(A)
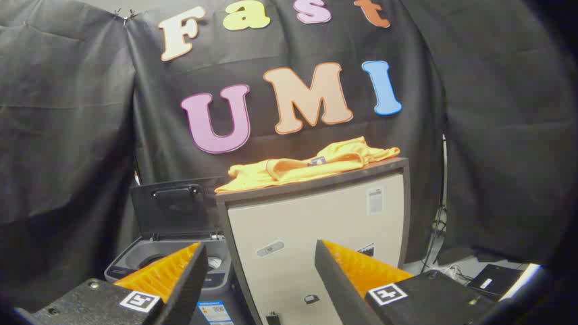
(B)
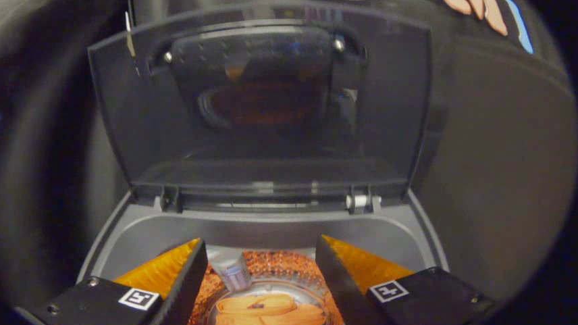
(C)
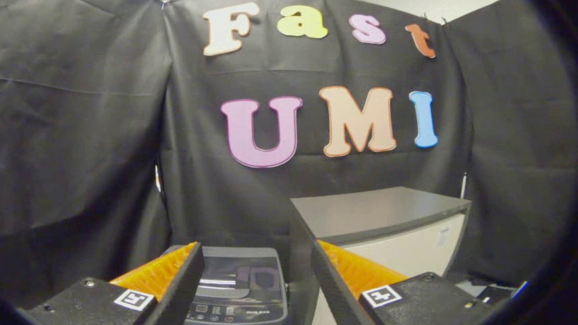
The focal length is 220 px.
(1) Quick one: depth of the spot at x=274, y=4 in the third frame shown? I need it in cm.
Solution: Maybe 78.9 cm.
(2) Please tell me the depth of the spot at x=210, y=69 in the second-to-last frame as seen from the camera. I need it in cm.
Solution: Approximately 16.4 cm.
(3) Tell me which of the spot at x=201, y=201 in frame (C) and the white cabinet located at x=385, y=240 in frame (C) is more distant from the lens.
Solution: That's the spot at x=201, y=201 in frame (C).
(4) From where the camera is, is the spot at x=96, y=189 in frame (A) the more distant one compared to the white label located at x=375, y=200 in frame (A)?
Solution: yes
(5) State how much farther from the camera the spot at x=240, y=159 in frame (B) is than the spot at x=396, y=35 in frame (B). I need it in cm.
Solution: Roughly 7.5 cm farther from the camera.
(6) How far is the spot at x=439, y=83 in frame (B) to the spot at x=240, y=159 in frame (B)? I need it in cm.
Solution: Looks like 43.2 cm.
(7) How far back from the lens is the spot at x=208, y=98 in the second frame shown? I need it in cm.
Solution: Around 18.5 cm.
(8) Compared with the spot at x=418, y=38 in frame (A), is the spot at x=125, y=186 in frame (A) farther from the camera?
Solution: no
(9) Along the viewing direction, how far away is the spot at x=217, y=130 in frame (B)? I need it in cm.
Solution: 20.4 cm from the camera.
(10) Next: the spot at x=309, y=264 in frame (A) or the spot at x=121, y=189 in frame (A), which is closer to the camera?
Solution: The closer one is the spot at x=309, y=264 in frame (A).
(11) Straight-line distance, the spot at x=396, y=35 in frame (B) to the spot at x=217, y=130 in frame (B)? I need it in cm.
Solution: About 19.7 cm.
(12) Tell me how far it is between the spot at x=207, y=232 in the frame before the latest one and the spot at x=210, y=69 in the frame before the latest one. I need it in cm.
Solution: Looks like 18.2 cm.
